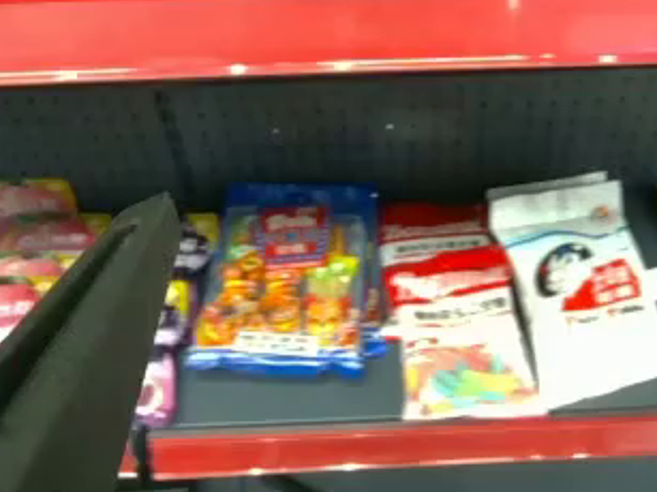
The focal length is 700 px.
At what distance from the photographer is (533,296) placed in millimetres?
650

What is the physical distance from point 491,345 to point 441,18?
37.7 cm

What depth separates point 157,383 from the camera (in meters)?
0.651

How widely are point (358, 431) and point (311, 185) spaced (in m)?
0.295

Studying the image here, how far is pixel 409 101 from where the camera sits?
0.724 m

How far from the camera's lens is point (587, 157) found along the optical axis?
764 millimetres

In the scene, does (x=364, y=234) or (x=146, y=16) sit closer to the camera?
(x=146, y=16)

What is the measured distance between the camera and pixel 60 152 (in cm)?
78.9

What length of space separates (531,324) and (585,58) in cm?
37.0

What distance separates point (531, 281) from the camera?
656mm

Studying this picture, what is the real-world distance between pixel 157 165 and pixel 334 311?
10.83 inches

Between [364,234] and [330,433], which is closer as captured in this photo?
[330,433]

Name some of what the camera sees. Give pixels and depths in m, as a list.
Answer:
- snack bags [424,294]: 0.659 m

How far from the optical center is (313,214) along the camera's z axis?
0.748m

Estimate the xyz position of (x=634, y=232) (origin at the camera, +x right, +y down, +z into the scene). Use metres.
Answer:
(0.337, -0.014, 0.742)

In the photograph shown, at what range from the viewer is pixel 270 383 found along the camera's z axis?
64.9cm

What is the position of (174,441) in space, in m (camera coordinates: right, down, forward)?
(-0.135, 0.175, 0.636)

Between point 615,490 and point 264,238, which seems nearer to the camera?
point 264,238
